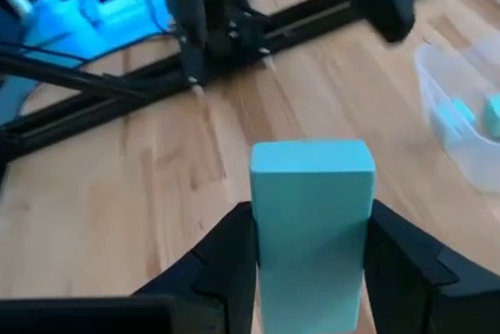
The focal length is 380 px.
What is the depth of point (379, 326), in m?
0.09
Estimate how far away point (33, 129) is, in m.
0.57
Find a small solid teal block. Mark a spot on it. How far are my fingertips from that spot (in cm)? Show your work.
Where the fingertips would meet: at (305, 217), depth ≈ 10.9 cm
Small solid teal block: at (452, 115), depth ≈ 32.6 cm
Forward = object depth − fingertip depth = 32.6 − 10.9 = 21.7 cm
Right of the fingertips ≈ 14.7 cm
Down from the fingertips ≈ -5.0 cm
Distance = √(forward² + right² + down²) = √(21.7² + 14.7² + (-5.0)²) = 26.7 cm
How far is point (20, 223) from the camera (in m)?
0.47
